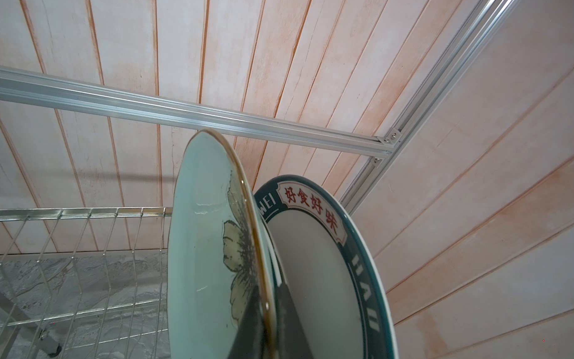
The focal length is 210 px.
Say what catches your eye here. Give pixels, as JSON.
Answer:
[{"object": "dark-rimmed white plate", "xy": [314, 268]}]

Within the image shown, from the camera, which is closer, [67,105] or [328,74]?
[67,105]

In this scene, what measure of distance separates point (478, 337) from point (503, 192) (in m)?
0.227

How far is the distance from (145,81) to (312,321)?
14.59 inches

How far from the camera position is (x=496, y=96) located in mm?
371

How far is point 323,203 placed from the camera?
0.160 m

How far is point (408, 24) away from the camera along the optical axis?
366 mm

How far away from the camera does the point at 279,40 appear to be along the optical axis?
1.078 ft

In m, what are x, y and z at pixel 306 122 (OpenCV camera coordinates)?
(0.037, -0.110, 0.435)

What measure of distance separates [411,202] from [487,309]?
19.3 cm

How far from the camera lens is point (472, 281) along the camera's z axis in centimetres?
39.0

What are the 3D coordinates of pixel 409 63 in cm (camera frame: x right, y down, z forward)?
(22.5, -20.2, 41.0)

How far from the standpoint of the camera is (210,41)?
30.2 centimetres

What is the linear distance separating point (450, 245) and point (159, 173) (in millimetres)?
578

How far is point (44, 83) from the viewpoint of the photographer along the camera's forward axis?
0.243m

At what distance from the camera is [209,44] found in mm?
303

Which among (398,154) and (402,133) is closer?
(402,133)

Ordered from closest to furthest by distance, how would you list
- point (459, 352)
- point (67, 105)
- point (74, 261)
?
point (67, 105), point (459, 352), point (74, 261)
